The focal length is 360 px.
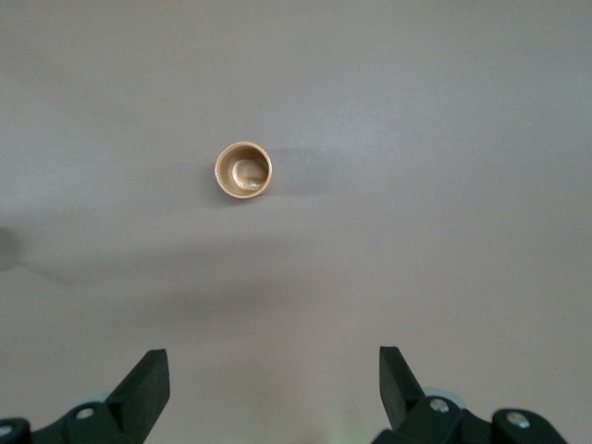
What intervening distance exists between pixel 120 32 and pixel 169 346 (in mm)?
559

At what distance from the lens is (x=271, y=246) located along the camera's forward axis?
647 mm

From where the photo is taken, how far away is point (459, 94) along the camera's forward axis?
0.615m

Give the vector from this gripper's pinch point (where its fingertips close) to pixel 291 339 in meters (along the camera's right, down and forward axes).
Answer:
(-0.001, 0.157, 0.506)

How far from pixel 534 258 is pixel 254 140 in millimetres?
552

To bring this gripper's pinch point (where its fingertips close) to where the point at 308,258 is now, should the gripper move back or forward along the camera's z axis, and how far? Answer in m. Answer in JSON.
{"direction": "forward", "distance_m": 0.486}

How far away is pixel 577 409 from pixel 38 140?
112.0 cm

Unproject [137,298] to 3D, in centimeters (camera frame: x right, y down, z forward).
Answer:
(-29.7, 13.8, 65.7)

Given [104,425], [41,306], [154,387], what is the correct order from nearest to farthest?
1. [104,425]
2. [154,387]
3. [41,306]

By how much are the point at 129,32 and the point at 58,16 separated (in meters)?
0.119

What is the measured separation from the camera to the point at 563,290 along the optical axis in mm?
663

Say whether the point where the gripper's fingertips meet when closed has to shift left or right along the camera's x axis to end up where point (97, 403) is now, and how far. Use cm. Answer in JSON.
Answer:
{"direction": "left", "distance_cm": 5.1}

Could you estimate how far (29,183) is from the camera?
24.68 inches

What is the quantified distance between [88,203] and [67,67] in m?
0.231

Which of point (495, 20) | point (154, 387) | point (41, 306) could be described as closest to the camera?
point (154, 387)

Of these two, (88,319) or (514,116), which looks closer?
(514,116)

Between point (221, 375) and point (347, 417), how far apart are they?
25.8 cm

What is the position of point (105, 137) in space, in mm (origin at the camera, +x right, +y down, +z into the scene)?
(-335, -150, 618)

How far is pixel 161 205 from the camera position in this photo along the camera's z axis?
0.635m

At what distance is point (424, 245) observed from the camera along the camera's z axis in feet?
2.130

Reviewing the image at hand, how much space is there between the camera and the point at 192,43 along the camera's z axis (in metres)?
0.599

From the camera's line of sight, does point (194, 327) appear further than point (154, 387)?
Yes

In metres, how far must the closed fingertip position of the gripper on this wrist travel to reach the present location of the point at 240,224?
0.489

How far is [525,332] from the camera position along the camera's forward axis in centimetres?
67.2

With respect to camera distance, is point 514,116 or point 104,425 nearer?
point 104,425

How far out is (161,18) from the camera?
594 millimetres

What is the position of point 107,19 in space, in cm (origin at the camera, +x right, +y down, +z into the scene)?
(-31.9, -34.1, 59.3)
